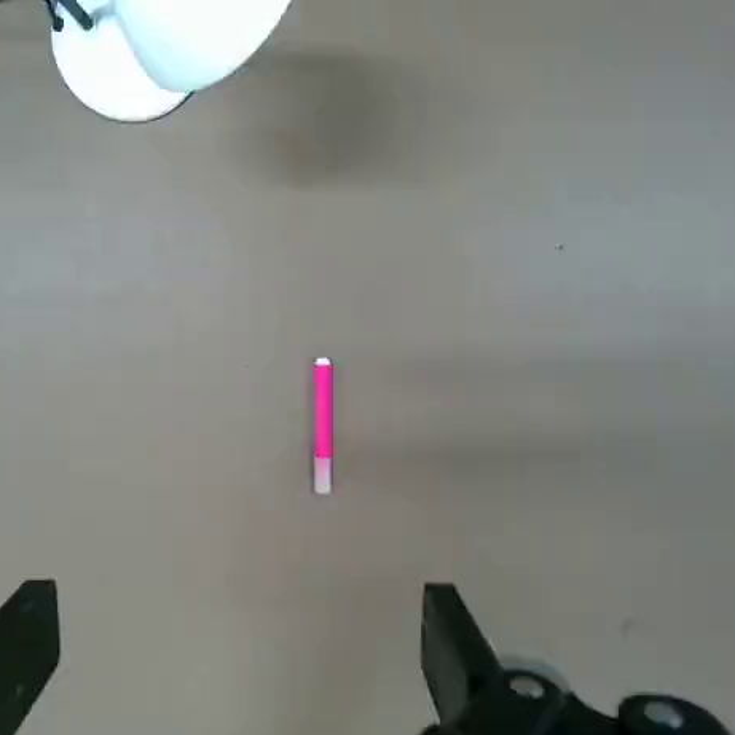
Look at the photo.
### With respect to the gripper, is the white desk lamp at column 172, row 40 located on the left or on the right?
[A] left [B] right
A

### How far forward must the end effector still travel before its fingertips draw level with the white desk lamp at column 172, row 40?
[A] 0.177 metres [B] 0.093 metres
A

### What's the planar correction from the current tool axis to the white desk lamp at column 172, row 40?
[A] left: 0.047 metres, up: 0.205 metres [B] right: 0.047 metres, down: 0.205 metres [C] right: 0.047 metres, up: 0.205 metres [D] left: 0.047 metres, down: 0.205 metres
A

